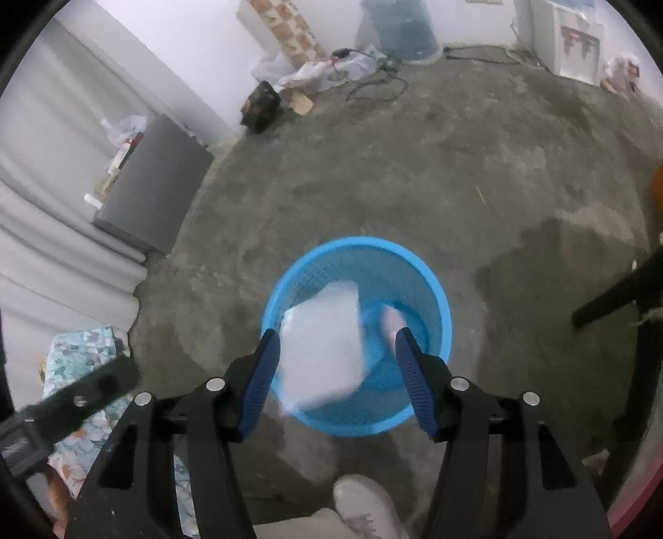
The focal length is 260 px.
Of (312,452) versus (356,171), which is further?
(356,171)

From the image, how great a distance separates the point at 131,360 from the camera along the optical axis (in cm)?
88.5

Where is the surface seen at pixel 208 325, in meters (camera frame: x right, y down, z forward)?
(-0.414, 0.148, 0.700)

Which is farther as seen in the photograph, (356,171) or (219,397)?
(356,171)

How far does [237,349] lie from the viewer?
0.625m

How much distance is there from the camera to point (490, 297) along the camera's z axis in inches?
16.27

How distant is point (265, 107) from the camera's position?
2.821ft

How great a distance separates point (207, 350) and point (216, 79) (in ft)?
3.953

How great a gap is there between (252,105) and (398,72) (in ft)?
2.085

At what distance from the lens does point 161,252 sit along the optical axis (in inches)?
38.14

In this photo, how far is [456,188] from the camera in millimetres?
510

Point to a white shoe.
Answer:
[365,506]

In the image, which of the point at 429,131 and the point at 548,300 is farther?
the point at 429,131

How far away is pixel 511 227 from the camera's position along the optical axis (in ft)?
1.415

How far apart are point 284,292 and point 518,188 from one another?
0.548 m

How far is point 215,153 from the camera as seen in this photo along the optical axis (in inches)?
43.33

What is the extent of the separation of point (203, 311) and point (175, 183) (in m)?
0.653

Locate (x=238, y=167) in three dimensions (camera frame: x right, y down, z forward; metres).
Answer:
(-0.431, -0.468, 0.926)
